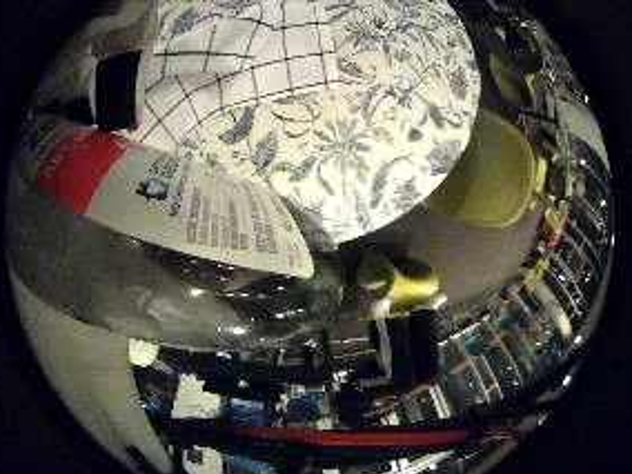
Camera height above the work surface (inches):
12.1
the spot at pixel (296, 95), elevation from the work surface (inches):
0.0
